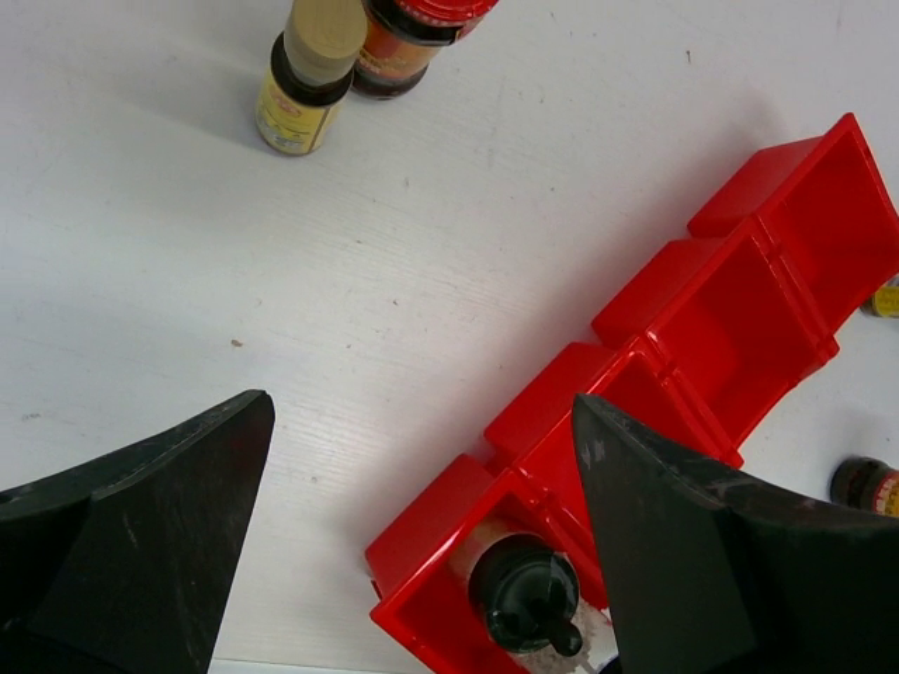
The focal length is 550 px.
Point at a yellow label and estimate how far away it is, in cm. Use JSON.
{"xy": [291, 127], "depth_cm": 28.0}
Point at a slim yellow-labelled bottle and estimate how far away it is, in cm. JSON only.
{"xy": [306, 83], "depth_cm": 23.5}
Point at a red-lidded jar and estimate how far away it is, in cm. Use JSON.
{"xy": [408, 28], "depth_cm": 24.9}
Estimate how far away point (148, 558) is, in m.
0.090
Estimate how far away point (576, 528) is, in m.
0.358
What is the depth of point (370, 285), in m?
0.371
